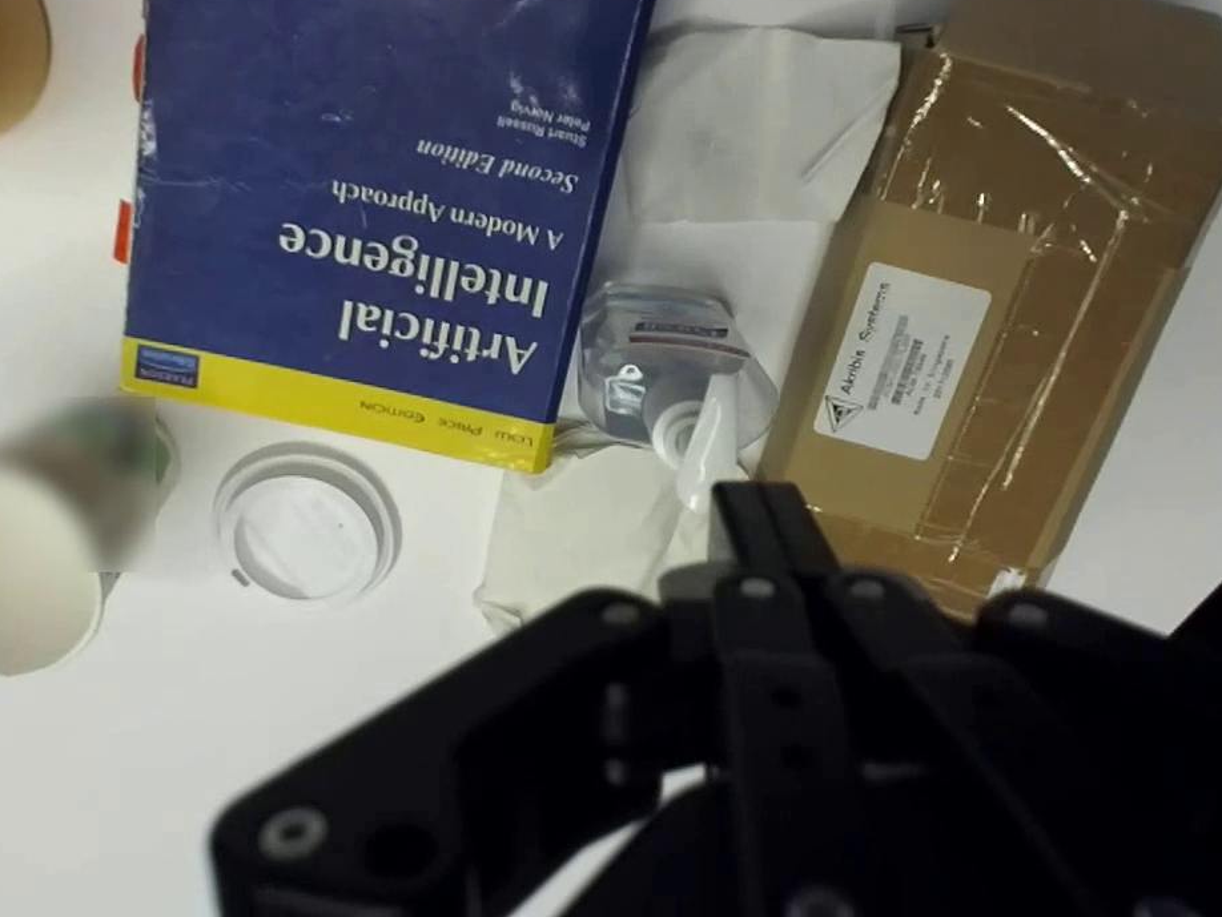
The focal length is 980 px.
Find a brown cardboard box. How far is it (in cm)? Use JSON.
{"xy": [1073, 109], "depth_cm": 36.9}
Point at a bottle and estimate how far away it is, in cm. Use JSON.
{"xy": [676, 389], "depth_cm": 33.0}
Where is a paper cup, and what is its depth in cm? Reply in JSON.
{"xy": [19, 526], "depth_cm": 36.0}
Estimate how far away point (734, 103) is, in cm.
41.0
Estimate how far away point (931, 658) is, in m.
0.105
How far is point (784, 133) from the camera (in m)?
0.413
